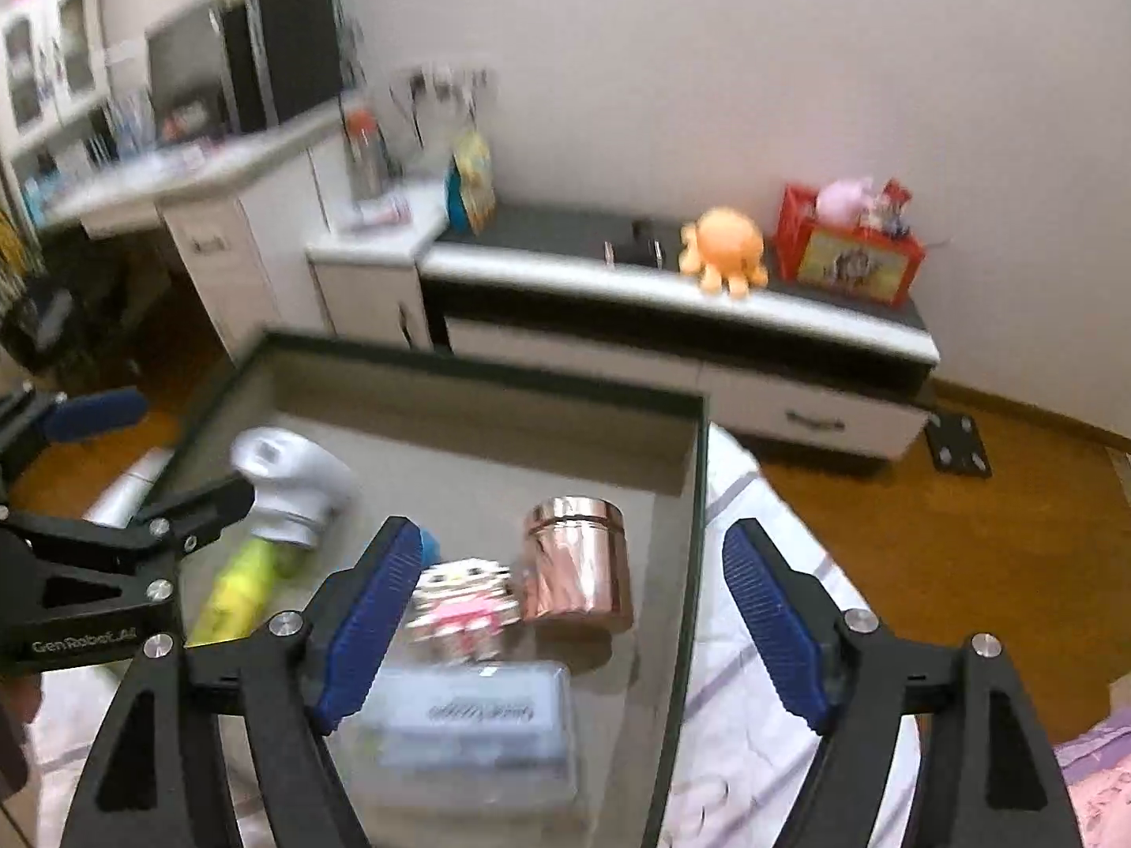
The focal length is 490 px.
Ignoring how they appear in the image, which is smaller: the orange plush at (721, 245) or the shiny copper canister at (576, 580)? the shiny copper canister
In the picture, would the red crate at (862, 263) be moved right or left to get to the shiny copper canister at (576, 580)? left
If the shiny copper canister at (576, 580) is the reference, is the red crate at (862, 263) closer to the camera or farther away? farther
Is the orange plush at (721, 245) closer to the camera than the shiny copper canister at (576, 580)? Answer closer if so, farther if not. farther
